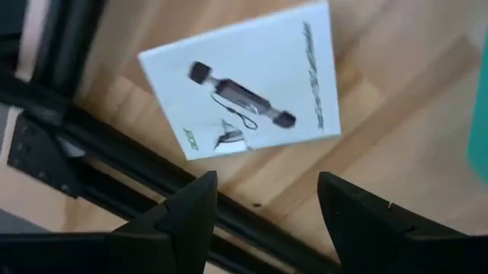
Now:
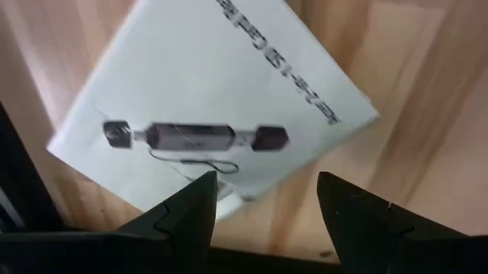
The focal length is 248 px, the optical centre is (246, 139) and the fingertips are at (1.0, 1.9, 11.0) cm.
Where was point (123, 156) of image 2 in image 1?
[192, 87]
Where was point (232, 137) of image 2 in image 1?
[266, 109]
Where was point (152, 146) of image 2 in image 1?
[216, 91]
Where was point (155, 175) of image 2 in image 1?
[205, 108]
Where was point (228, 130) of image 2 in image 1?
[267, 104]
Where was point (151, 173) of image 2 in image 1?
[203, 106]
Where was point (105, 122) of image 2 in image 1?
[197, 62]
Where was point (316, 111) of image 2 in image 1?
[315, 118]
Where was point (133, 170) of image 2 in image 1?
[191, 98]
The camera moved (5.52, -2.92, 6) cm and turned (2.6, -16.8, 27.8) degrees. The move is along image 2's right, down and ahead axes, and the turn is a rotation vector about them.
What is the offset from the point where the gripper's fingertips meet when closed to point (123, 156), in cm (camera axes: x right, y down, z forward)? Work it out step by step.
Match in image 1: (192, 87)
Lens distortion: small
Corrected for the turn = (192, 87) rotated by (-2.6, 16.8, -27.8) degrees = (248, 113)
Disparity in x = 248 - 123 = 125 px
Pixels from centre = 248 - 246 = 2 px
Depth = (focal length * move right - pixels from centre * move ahead) / disparity = (248 * 5.52 - 2 * 6) / 125 = (1368.96 - 12) / 125 = 1356.96 / 125 = 10.9 cm
Right of the camera = (x - centre x) * depth / focal length = (123 - 246) * 10.9 / 248 = -5.4 cm
Down from the camera = (y - centre y) * depth / focal length = (156 - 139) * 10.9 / 248 = 0.7 cm
Offset = (right, down, depth) - fingertips = (-5.4, 0.7, 10.9) - (1.0, 1.9, 11.0) = (-6.4, -1.2, -0.1) cm
Between the fingers? no
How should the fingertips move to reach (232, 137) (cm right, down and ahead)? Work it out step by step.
Match in image 1: (266, 109)
Lens distortion: small
Corrected for the turn = (266, 109) rotated by (-2.6, 16.8, -27.8) degrees = (325, 94)
Disparity in x = 325 - 232 = 93 px
Pixels from centre = 325 - 246 = 79 px
Depth = (focal length * move right - pixels from centre * move ahead) / disparity = (248 * 5.52 - 79 * 6) / 93 = (1368.96 - 474) / 93 = 894.96 / 93 = 9.6 cm
Right of the camera = (x - centre x) * depth / focal length = (232 - 246) * 9.6 / 248 = -0.5 cm
Down from the camera = (y - centre y) * depth / focal length = (137 - 139) * 9.6 / 248 = -0.1 cm
Offset = (right, down, depth) - fingertips = (-0.5, -0.1, 9.6) - (1.0, 1.9, 11.0) = (-1.5, -2.0, -1.4) cm
Between the fingers? no
